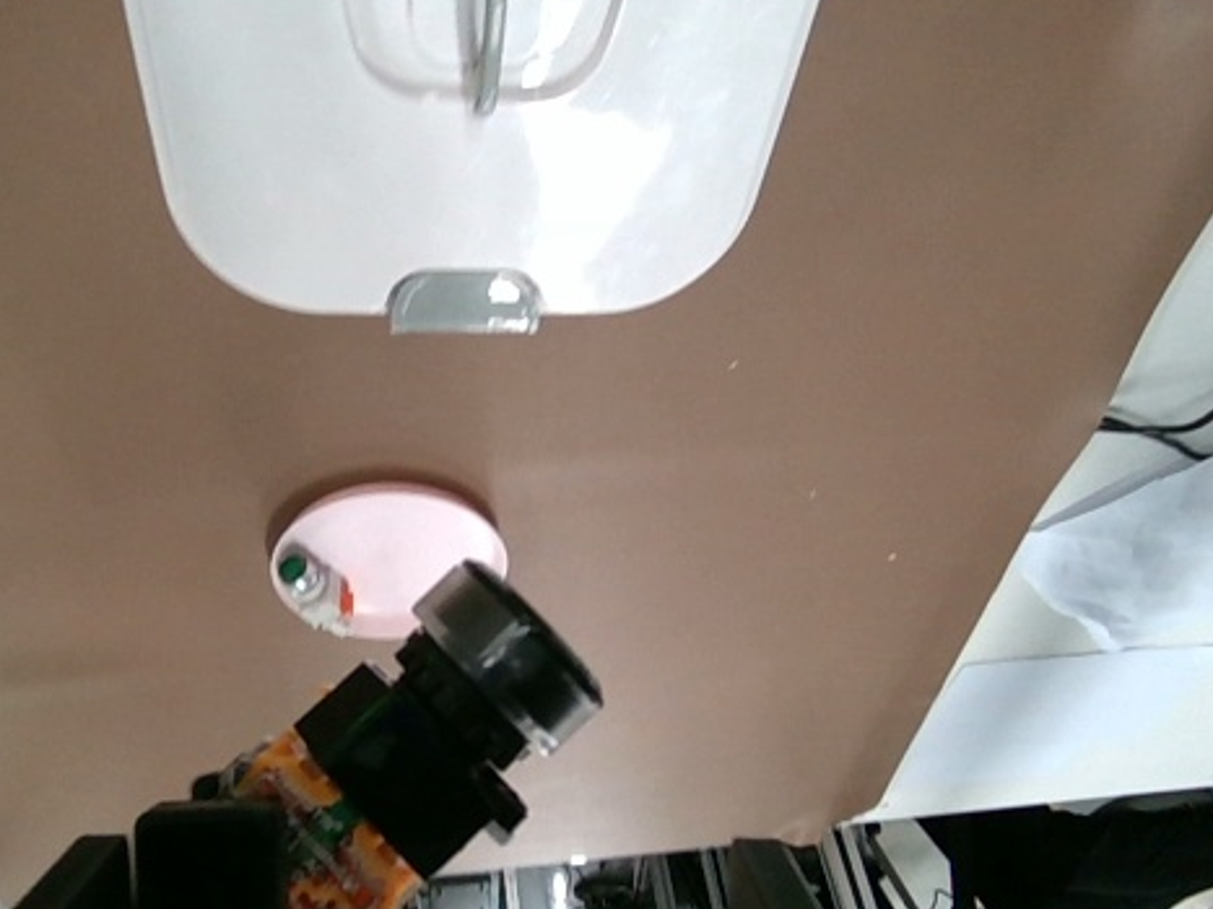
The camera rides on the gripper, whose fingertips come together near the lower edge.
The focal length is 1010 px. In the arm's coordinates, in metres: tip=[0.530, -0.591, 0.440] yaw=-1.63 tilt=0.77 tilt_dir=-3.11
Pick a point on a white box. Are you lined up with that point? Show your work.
White box: pixel (476, 167)
Going straight down, the gripper lands at: (386, 75)
Offset right in the image ≈ 0.030 m
Offset up in the image ≈ -0.037 m
Image right, in the arm's axes = (cos(yaw), sin(yaw)) = (cos(-1.63), sin(-1.63)) = (-0.059, -0.998)
Image up, in the arm's axes = (-sin(yaw), cos(yaw)) = (0.998, -0.059)
Move = offset right × image right + offset up × image up = 0.030 × (-0.059, -0.998) + (-0.037) × (0.998, -0.059) = (-0.039, -0.028) m
Target = tip + move = (0.530, -0.591) + (-0.039, -0.028) = (0.491, -0.619) m
Length of the move = √((-0.039)² + (-0.028)²) = 0.048 m
Lined up (within 0.02 m)? 0.048 ≥ 0.02, so no
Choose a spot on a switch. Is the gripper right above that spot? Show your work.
Switch: pixel (466, 305)
Going straight down, the gripper lands at: (386, 75)
Offset right in the image ≈ 0.024 m
Offset up in the image ≈ -0.099 m
Image right, in the arm's axes = (cos(yaw), sin(yaw)) = (cos(-1.63), sin(-1.63)) = (-0.059, -0.998)
Image up, in the arm's axes = (-sin(yaw), cos(yaw)) = (0.998, -0.059)
Move = offset right × image right + offset up × image up = 0.024 × (-0.059, -0.998) + (-0.099) × (0.998, -0.059) = (-0.100, -0.018) m
Target = tip + move = (0.530, -0.591) + (-0.100, -0.018) = (0.430, -0.609) m
Length of the move = √((-0.100)² + (-0.018)²) = 0.102 m
Lined up (within 0.02 m)? 0.102 ≥ 0.02, so no
